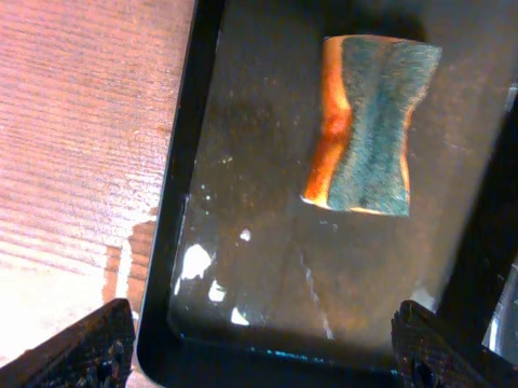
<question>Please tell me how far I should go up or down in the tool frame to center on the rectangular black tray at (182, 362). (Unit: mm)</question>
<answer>106 mm down</answer>
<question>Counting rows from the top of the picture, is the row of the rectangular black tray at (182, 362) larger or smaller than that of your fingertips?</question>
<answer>Larger</answer>
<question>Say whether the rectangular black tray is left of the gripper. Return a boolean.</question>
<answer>True</answer>
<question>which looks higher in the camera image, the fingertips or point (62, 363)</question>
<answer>The fingertips</answer>
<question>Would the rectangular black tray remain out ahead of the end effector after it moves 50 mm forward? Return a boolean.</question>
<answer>True</answer>
